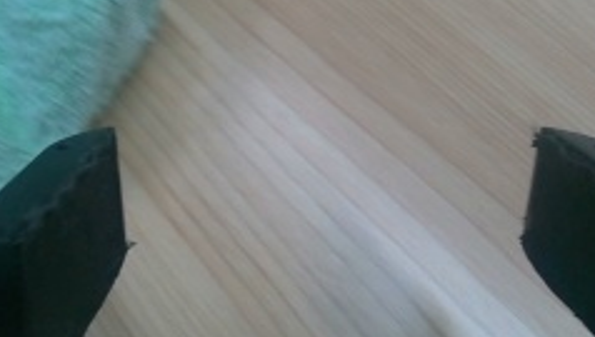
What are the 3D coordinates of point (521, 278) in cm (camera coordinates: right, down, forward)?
(6.0, 2.9, 15.0)

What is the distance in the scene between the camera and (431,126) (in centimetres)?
17.3

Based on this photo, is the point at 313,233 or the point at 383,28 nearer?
the point at 313,233

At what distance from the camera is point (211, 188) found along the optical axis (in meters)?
0.167

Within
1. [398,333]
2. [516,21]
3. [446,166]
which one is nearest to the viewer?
[398,333]

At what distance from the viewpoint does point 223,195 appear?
0.166 meters

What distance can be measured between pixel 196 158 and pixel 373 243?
0.200 feet

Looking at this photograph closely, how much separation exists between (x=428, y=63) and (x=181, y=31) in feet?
0.294

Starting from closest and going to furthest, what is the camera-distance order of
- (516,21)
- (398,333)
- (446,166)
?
(398,333)
(446,166)
(516,21)

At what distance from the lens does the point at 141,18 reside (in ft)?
0.552

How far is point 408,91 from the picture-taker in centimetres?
17.9

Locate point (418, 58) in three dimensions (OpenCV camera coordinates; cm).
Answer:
(4.1, -3.8, 18.5)

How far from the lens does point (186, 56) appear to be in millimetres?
191

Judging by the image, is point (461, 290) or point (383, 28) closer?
point (461, 290)

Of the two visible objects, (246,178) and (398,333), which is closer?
(398,333)

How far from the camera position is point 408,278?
15.2 centimetres

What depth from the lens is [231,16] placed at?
0.199m

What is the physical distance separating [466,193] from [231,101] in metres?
0.080

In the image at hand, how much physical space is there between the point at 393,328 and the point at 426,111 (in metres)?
0.069

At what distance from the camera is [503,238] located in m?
0.155

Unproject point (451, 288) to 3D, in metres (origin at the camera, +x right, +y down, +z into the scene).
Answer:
(0.041, 0.032, 0.150)

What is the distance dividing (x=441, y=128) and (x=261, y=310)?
0.078 m

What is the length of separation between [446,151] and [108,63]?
0.107 m
